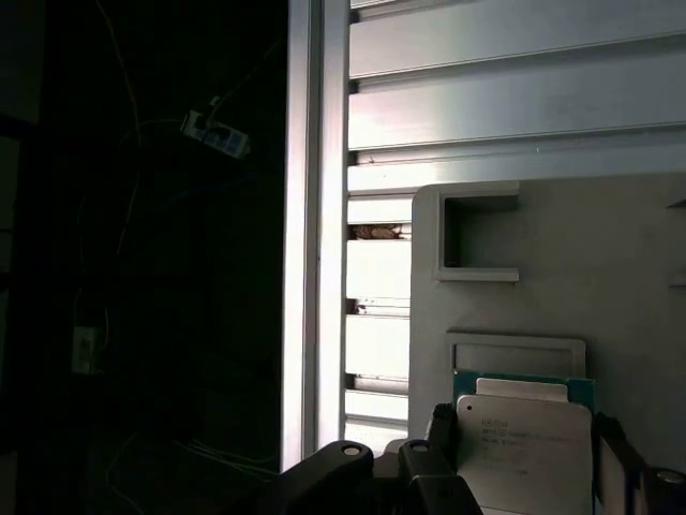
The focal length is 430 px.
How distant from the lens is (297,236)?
0.557ft

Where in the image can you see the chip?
(522, 451)
